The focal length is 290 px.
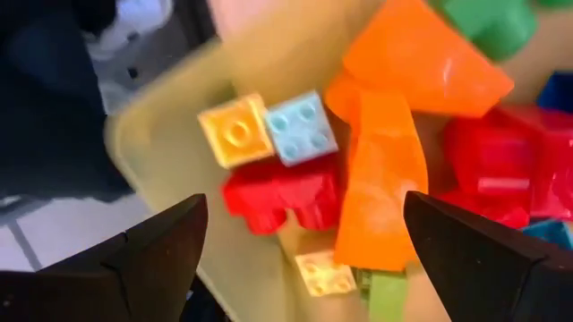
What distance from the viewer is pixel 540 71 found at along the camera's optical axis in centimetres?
14.1

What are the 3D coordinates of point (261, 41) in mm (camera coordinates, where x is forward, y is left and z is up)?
(163, 13, 66)

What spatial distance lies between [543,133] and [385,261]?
0.302ft

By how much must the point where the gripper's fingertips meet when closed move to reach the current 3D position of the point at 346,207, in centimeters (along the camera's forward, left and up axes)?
(3.0, -1.8, -0.5)

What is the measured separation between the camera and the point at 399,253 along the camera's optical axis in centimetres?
15.1

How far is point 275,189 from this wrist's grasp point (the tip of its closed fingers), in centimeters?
4.8

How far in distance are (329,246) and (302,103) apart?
9.0cm

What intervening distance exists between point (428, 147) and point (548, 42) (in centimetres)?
7.1

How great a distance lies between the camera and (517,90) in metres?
0.146

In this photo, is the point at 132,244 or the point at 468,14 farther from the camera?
the point at 468,14

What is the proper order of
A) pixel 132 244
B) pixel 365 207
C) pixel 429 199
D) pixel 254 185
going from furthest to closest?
1. pixel 254 185
2. pixel 365 207
3. pixel 429 199
4. pixel 132 244

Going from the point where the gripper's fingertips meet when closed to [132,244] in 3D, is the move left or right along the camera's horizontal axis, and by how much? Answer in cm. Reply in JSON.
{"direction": "left", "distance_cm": 4.6}

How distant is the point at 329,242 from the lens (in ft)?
0.599

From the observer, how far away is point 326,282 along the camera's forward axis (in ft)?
0.611

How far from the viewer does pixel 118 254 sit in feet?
0.206

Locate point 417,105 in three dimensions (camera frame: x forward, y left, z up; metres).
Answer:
(0.129, -0.059, 0.024)

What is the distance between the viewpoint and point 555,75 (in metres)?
0.138

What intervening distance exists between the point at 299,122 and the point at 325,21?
5.5 centimetres

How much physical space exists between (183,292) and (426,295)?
170 millimetres

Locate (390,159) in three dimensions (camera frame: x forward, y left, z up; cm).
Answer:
(12.5, -4.5, 0.0)

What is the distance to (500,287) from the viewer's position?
0.216 feet

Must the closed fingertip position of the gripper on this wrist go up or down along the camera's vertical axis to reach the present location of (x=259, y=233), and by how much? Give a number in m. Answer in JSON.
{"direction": "down", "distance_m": 0.026}

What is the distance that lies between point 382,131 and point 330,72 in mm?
54

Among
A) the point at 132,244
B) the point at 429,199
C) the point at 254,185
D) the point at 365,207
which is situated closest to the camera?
the point at 132,244

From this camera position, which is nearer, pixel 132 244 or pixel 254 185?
pixel 132 244

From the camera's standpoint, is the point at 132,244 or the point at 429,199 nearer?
the point at 132,244

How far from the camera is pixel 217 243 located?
147mm
